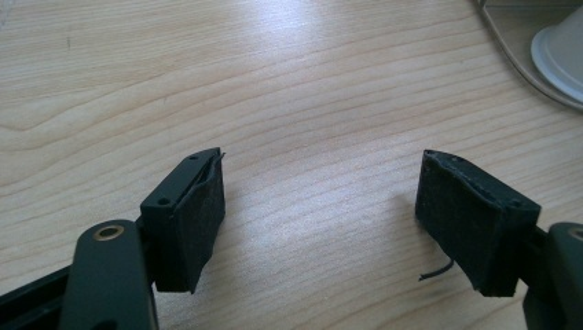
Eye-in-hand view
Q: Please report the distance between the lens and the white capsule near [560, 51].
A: 13.6 cm from the camera.
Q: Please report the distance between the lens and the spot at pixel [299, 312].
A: 9.5 cm from the camera.
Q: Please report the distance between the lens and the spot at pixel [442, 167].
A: 8.0 cm from the camera.
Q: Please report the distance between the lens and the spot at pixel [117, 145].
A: 12.2 cm from the camera.
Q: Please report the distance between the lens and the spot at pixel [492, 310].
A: 9.4 cm from the camera.
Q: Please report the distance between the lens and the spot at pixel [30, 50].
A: 14.6 cm from the camera.
